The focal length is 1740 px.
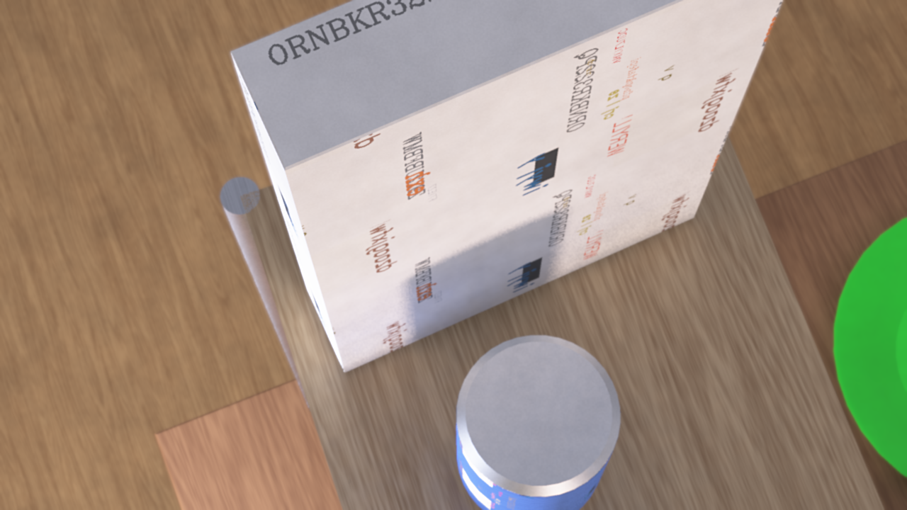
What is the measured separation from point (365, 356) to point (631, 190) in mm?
167

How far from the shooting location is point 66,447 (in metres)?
2.301

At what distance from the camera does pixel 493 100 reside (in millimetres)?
624

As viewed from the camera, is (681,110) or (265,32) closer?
(681,110)

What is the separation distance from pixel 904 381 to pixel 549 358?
2.431 feet

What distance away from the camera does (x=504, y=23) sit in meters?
0.613

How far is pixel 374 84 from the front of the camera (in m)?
0.606

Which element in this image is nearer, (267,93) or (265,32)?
(267,93)

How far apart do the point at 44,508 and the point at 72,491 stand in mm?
42

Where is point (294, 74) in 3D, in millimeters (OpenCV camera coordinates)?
(-56, -63, 608)

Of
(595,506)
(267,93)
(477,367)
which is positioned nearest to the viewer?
(267,93)

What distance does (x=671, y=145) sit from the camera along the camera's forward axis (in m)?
0.777

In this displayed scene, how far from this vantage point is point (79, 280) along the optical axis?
2.367 metres

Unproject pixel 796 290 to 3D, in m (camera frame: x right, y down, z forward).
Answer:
(0.291, 0.030, 1.474)

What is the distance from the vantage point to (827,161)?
2410mm

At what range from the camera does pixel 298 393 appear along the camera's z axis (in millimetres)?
1452

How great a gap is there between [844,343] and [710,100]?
0.744m
